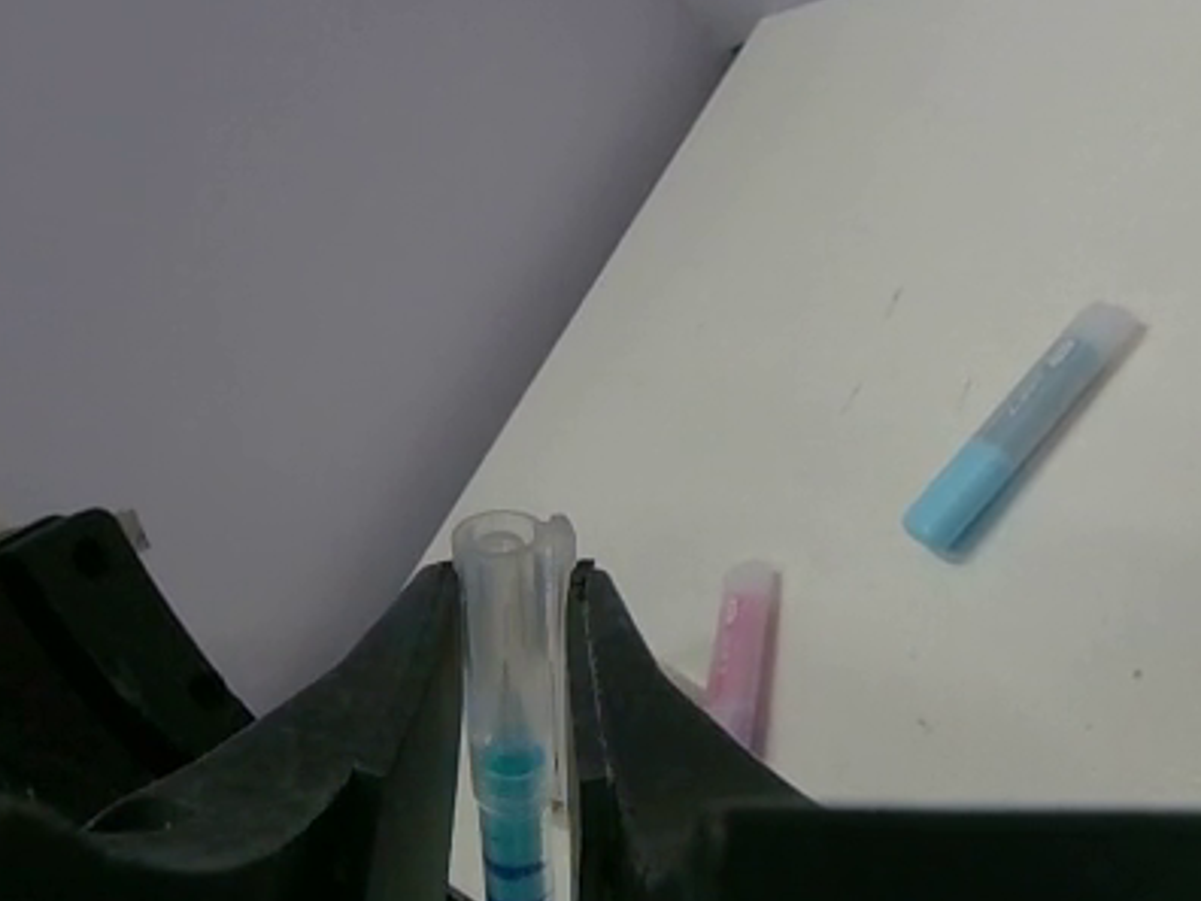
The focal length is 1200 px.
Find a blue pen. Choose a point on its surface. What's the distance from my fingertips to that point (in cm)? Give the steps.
Where the fingertips would meet: at (513, 599), depth ≈ 14.9 cm
Blue pen: at (941, 517), depth ≈ 45.7 cm
Forward = object depth − fingertip depth = 45.7 − 14.9 = 30.8 cm
Right of the fingertips ≈ 15.2 cm
Down from the fingertips ≈ 0.8 cm
Straight-line distance = √(forward² + right² + down²) = √(30.8² + 15.2² + 0.8²) = 34.4 cm
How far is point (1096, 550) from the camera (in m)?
0.415
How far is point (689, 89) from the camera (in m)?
0.932
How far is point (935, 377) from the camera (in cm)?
52.7
